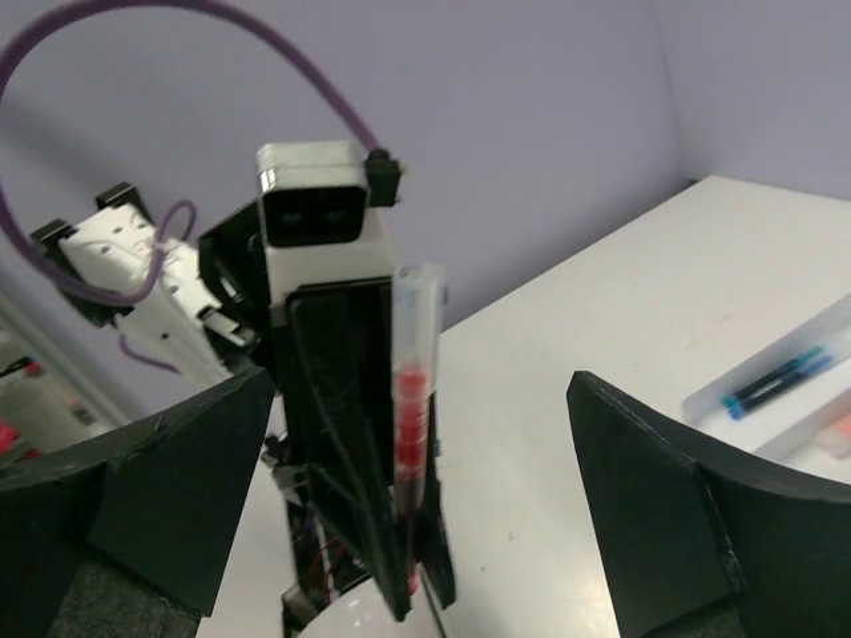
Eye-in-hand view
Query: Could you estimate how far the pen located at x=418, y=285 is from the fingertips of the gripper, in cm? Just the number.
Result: 3.1
